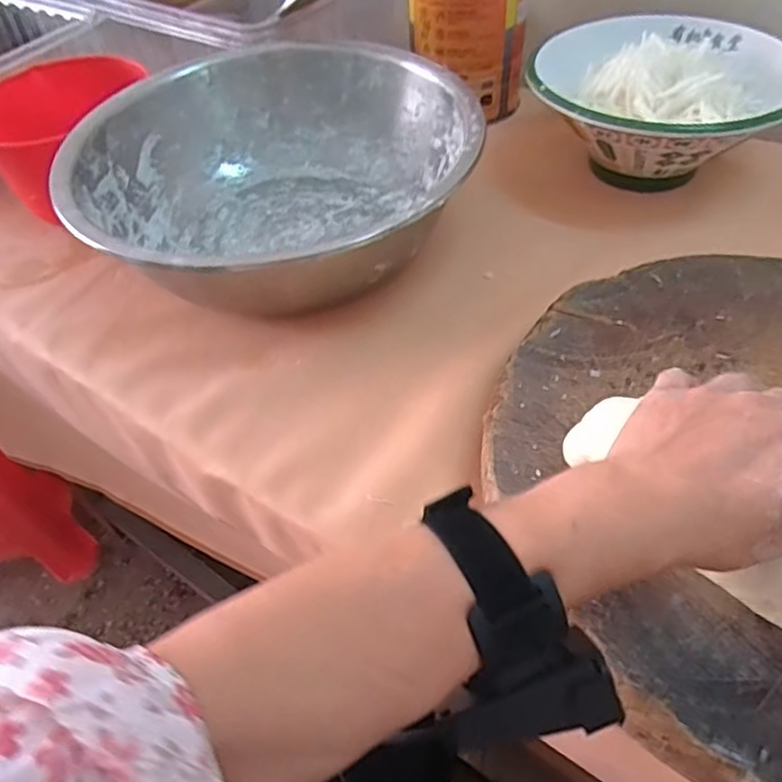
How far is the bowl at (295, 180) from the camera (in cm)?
54.2
